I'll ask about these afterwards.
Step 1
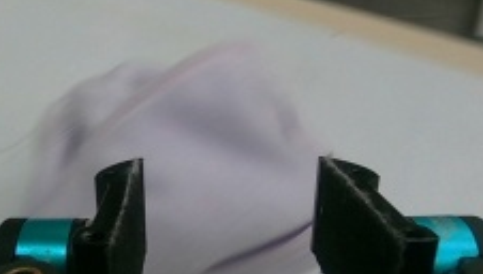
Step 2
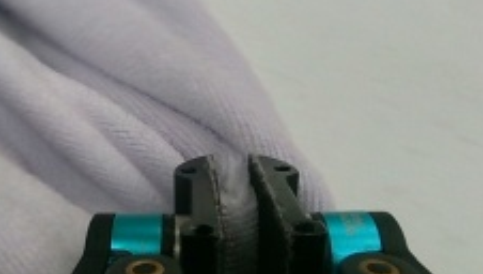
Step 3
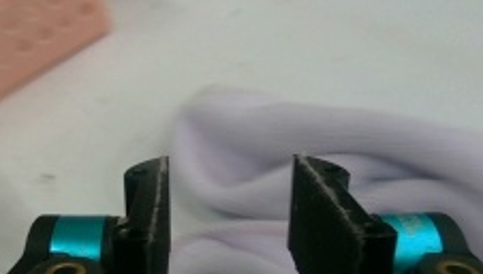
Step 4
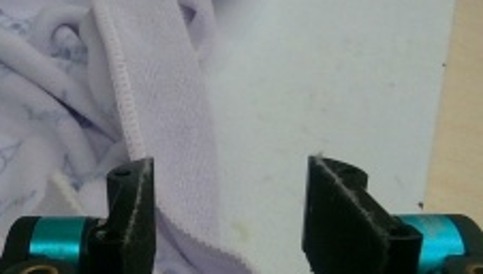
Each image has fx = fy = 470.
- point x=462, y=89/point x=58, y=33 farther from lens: Point x=462, y=89
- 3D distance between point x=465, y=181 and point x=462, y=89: 86 mm
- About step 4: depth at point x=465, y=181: 252 mm
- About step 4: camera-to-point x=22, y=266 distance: 66 mm
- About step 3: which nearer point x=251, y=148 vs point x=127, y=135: Point x=251, y=148
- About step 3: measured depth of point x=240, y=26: 289 mm
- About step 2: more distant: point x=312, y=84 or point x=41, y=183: Point x=312, y=84
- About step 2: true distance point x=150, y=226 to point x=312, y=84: 130 mm
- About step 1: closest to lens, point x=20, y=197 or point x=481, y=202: Point x=20, y=197
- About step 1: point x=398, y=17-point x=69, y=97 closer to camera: Point x=69, y=97
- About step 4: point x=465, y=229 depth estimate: 82 mm
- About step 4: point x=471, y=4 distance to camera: 420 mm
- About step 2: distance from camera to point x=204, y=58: 159 mm
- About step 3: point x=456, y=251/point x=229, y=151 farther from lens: Point x=229, y=151
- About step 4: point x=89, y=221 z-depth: 78 mm
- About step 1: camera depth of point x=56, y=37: 336 mm
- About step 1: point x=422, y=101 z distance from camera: 326 mm
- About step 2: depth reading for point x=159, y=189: 135 mm
